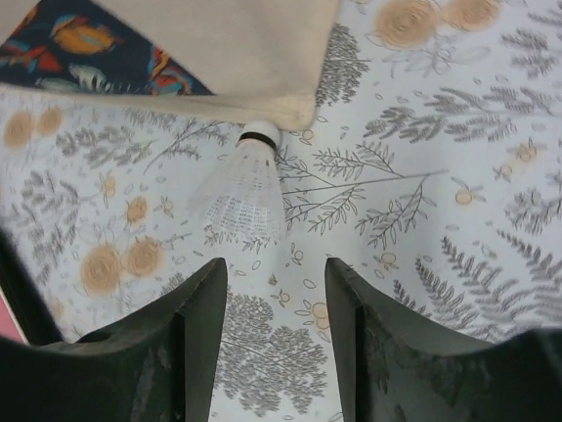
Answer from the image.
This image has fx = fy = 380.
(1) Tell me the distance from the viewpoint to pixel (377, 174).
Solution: 245 millimetres.
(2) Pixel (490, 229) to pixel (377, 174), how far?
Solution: 72 millimetres.
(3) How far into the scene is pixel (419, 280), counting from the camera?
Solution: 223 millimetres.
